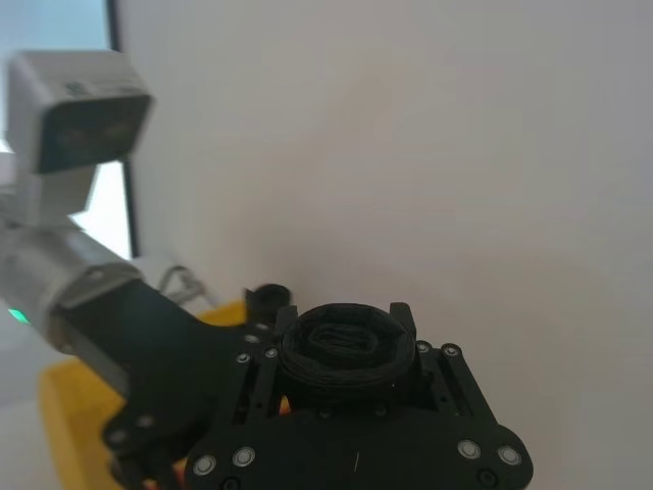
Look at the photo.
(1) Which is closer: the spot at <498, 116>, the spot at <285, 360>? Tell me briefly.
Solution: Looks like the spot at <285, 360>.
(2) I need to know: is the spot at <569, 105> nearer the camera than the spot at <238, 391> is? Write 1 for yes and 0 for no.
Solution: 0
(3) Depth check: is the spot at <393, 344> in front of the spot at <561, 134> from the camera's point of view? Write 1 for yes and 0 for no.
Solution: 1
(4) What distance separates the spot at <404, 390> from the camera (inches)? Round it. Tell me briefly.
Solution: Somewhere near 5 in.
(5) how far away is the spot at <498, 116> from the spot at <393, 344>
(Unit: inches) Round it. Answer in a sentence.
Solution: That's roughly 7 in.
